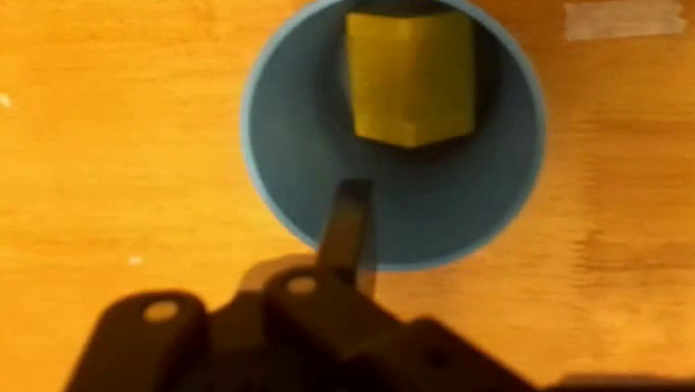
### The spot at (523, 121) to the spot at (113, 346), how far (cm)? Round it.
about 14 cm

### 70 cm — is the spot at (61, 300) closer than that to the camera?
yes

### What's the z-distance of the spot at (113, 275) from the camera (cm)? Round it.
about 33 cm

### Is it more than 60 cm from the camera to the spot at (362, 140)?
no

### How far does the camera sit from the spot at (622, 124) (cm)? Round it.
about 27 cm

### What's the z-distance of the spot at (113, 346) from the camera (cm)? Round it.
about 10 cm

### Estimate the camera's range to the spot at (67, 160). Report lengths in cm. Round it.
about 32 cm

